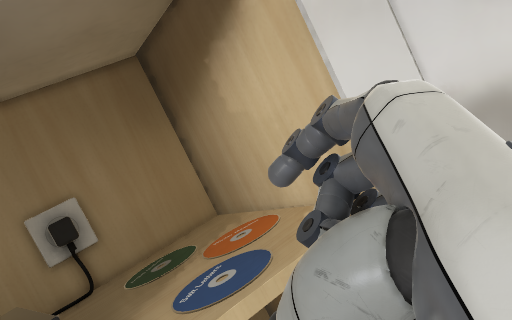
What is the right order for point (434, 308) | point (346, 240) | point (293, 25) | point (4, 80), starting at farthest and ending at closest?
point (4, 80)
point (293, 25)
point (346, 240)
point (434, 308)

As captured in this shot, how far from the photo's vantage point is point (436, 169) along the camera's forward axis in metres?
0.095

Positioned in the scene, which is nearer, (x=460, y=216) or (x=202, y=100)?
(x=460, y=216)

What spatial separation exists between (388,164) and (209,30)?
0.548 m

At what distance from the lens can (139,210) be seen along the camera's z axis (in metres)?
0.786

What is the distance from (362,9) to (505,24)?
10.6 cm

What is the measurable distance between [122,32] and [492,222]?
0.664m

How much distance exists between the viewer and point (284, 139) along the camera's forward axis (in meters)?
0.592

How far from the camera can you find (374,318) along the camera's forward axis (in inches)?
3.78

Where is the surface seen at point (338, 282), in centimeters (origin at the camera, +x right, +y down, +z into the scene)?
(1.8, 2.7, 9.9)

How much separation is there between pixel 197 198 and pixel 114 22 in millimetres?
363

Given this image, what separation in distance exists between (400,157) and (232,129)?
23.19 inches

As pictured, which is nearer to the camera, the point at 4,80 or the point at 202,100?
the point at 4,80

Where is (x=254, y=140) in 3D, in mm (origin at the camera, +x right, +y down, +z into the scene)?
(-2, -29, 653)

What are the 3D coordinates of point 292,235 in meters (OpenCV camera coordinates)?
(0.042, 0.086, 0.502)

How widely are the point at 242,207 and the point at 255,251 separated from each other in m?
0.281

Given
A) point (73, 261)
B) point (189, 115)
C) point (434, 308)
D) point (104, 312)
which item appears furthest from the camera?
point (189, 115)

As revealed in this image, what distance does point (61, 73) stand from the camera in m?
0.714

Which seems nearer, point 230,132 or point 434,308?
point 434,308

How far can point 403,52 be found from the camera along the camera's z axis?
0.354 m

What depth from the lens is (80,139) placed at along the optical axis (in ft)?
2.479

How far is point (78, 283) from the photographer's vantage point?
0.721 m

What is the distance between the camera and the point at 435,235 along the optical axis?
0.084 m
